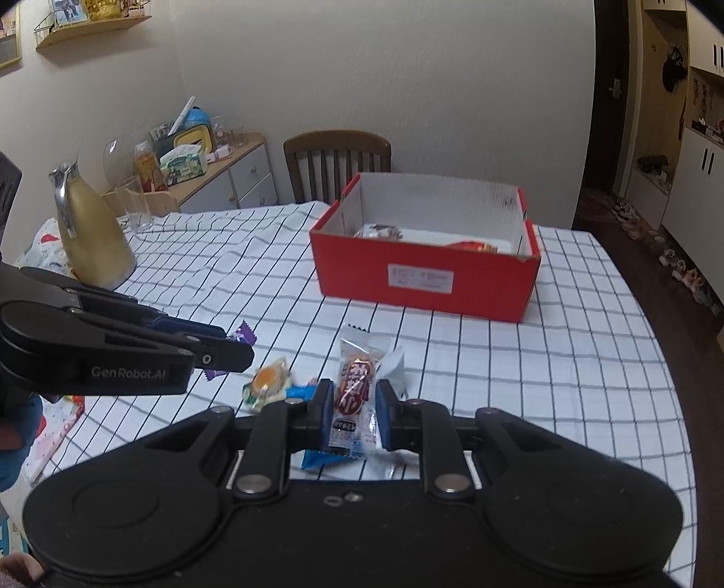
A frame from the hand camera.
Question: Give me the depth of point (260, 292). Answer in mm.
Answer: 504

Question: how far away is point (397, 231) from point (595, 187)
Answer in mm.
Answer: 2927

Question: Please tell me the depth of point (588, 173) as seen from the camera. Answer in mm.
Answer: 2279

Question: Tell me how far it is between point (260, 292) and point (372, 300). Answer in mm.
Answer: 175

Question: Say which is nearer to the lens: point (397, 231) or point (372, 300).
Answer: point (372, 300)

Question: What is the depth value of point (99, 248) (mm)?
Answer: 516

Question: Verify: point (584, 259) has smaller depth from the camera than point (595, 187). Answer yes or no.
Answer: yes

